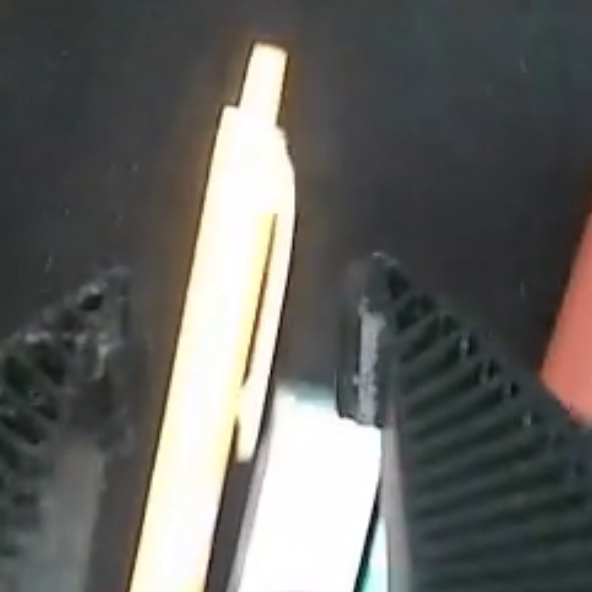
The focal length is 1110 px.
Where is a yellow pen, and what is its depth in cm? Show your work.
Position in the image: (224, 347)
Edge pixels: (166, 400), (260, 419)
Span in the image = √((260 − 166)² + (419 − 400)²) = 96 px
True span ≈ 1.5 cm
Distance = focal length × true span ÷ span in the image = 1110 × 1.5 ÷ 96 = 17.3 cm
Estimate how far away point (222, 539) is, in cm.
17.2
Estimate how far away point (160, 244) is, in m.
0.171
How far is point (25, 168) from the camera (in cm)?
16.8
